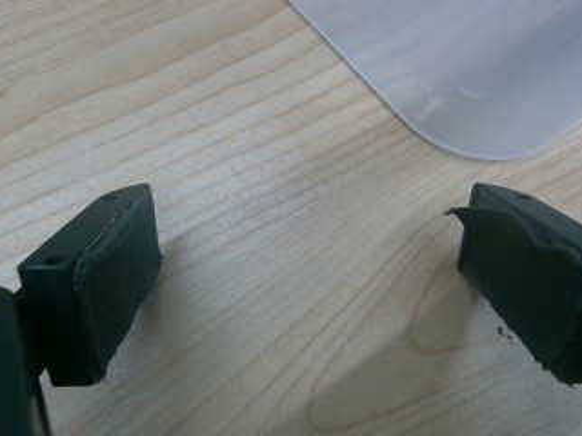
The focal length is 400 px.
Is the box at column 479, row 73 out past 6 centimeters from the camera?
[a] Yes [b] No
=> a
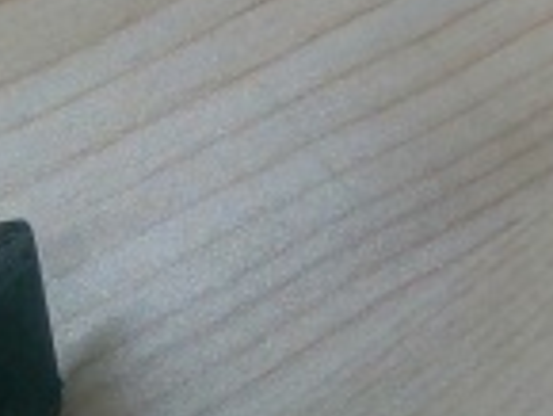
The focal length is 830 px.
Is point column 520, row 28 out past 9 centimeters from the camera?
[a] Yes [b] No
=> a
